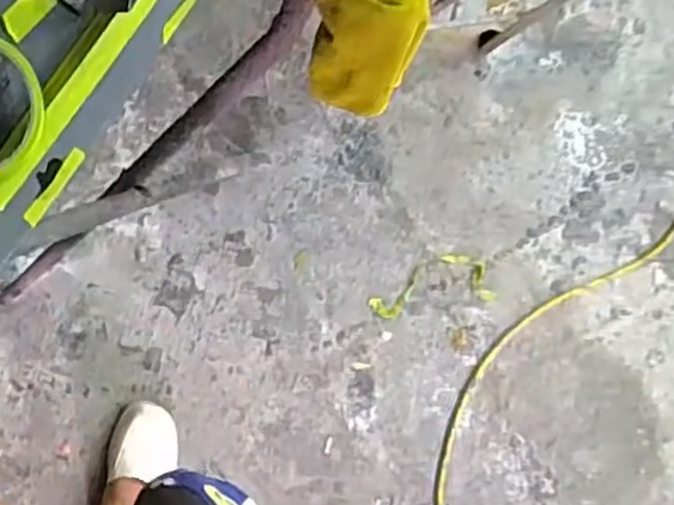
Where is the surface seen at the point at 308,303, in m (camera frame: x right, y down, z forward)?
(-0.058, 0.089, 1.382)

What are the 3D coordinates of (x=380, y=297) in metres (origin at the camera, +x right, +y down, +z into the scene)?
(0.064, 0.079, 1.426)

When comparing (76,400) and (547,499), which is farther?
(547,499)

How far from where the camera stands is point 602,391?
154.2cm

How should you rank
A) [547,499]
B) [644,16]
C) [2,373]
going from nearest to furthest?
[2,373]
[547,499]
[644,16]

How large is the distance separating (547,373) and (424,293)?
0.870ft

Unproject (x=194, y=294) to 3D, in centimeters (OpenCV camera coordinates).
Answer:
(-24.9, 7.4, 132.8)

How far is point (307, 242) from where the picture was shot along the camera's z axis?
55.09 inches

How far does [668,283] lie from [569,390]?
0.913 ft

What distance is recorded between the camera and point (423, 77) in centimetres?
150.2

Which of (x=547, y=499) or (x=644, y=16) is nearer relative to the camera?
(x=547, y=499)

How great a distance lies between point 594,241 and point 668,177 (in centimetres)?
19.8

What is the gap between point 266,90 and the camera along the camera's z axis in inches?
54.79

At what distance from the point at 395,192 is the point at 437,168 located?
92 millimetres

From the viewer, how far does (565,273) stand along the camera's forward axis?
5.050 ft

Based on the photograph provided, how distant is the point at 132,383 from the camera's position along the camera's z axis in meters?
1.285

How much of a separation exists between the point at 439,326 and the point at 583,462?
0.349 m

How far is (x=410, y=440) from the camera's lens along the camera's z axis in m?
1.410

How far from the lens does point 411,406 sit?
1.421 metres

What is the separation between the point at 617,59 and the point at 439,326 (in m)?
0.629

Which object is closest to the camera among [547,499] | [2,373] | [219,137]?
[2,373]

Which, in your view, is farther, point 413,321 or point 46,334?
point 413,321

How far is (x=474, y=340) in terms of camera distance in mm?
1466
